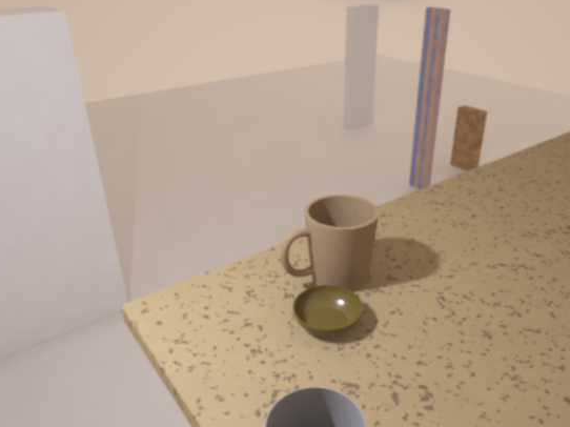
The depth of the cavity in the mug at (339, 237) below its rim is 9.8cm.
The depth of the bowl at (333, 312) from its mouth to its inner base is 2.2cm.
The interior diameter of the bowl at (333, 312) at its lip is 7.9cm.
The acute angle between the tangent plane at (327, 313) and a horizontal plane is 0°.
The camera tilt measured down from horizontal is 28°.
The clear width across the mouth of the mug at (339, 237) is 8.3cm.
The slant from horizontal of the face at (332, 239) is 86°.
